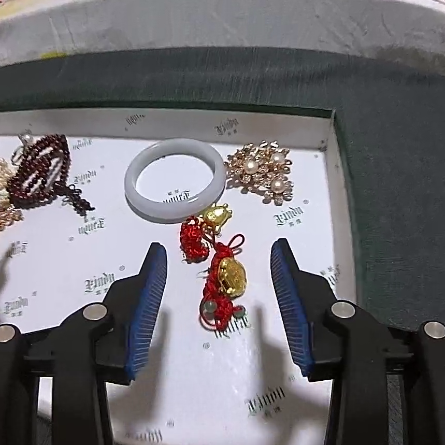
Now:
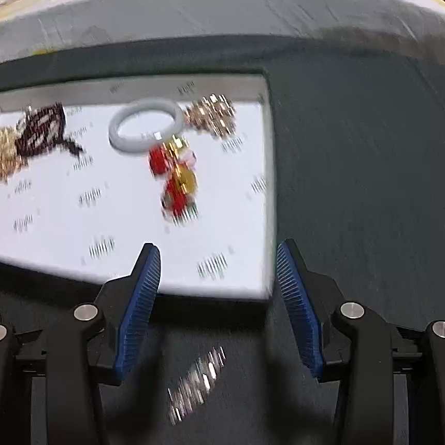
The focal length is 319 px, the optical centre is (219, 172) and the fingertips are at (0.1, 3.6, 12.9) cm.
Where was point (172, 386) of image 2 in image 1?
out of view
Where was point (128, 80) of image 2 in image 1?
[152, 111]
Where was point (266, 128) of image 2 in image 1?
[332, 184]
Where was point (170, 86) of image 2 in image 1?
[206, 122]
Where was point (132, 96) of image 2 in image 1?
[157, 132]
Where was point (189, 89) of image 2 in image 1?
[231, 129]
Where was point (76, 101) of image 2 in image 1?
[85, 132]
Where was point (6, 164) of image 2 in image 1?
out of view
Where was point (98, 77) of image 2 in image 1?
[113, 105]
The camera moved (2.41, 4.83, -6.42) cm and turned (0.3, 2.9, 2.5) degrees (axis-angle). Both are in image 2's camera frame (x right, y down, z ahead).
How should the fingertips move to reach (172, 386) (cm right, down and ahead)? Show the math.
Same point in image 1: out of view, so can't triangulate
Depth ≈ 13.4 cm
Right of the camera ≈ -2.4 cm
Down from the camera ≈ 10.9 cm
Offset = (right, down, depth) − fingertips = (-2.4, 10.9, 13.4) − (0.1, 3.6, 12.9) = (-2.5, 7.3, 0.5) cm
If I closed now, would that point be between the fingertips? no
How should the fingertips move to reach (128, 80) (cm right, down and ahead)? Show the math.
Same point in image 1: (152, 111)
Lens distortion: too large to triangulate
Depth ≈ 29.9 cm
Right of the camera ≈ -9.0 cm
Down from the camera ≈ -9.1 cm
Offset = (right, down, depth) − fingertips = (-9.0, -9.1, 29.9) − (0.1, 3.6, 12.9) = (-9.1, -12.7, 17.0) cm
If I closed now, would that point be between the fingertips? no
